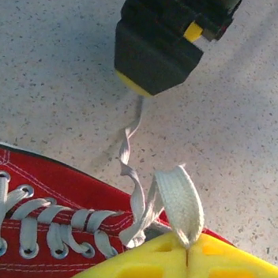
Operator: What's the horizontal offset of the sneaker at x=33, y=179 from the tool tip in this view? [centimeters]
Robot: 9.6 cm to the left
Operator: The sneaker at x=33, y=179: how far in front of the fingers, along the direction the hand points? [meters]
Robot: around 0.089 m
